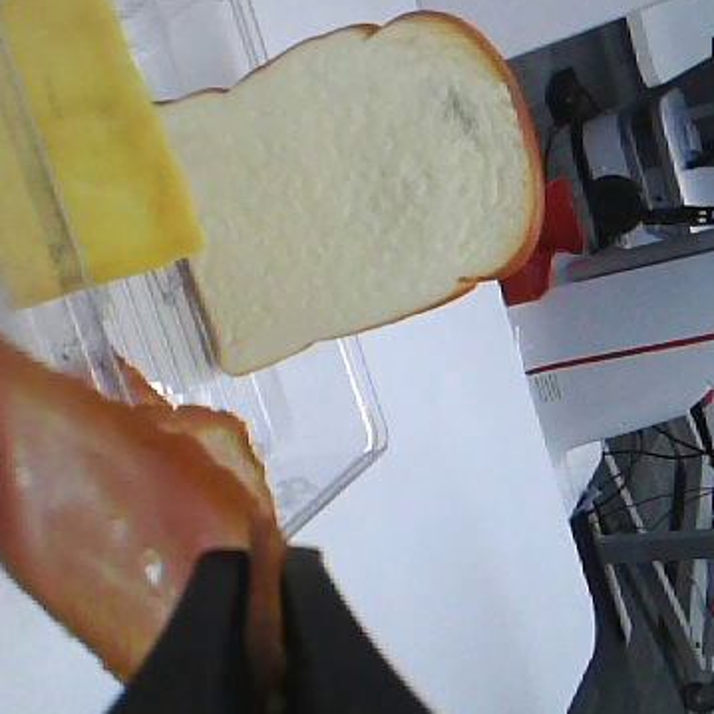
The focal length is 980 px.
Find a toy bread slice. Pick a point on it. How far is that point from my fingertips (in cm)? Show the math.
Where the fingertips would meet: at (250, 618), depth ≈ 12.1 cm
Toy bread slice: at (362, 176), depth ≈ 33.7 cm
Ahead = object depth - fingertip depth = 33.7 - 12.1 = 21.6 cm
Right of the fingertips ≈ 3.9 cm
Down from the fingertips ≈ -9.5 cm
Total distance = sqrt(ahead^2 + right^2 + down^2) = sqrt(21.6^2 + 3.9^2 + (-9.5)^2) = 23.9 cm
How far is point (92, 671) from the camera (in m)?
0.315
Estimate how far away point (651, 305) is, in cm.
164.9
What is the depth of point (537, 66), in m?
2.809
